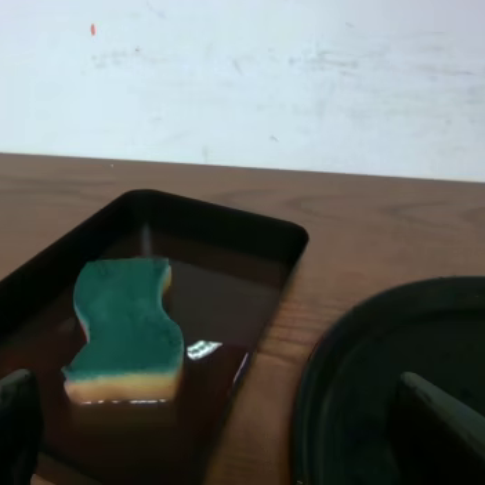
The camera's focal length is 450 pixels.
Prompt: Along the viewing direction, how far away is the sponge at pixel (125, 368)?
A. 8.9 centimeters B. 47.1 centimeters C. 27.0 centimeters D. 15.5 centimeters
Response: C

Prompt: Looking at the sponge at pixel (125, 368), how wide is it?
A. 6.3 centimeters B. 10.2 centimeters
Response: A

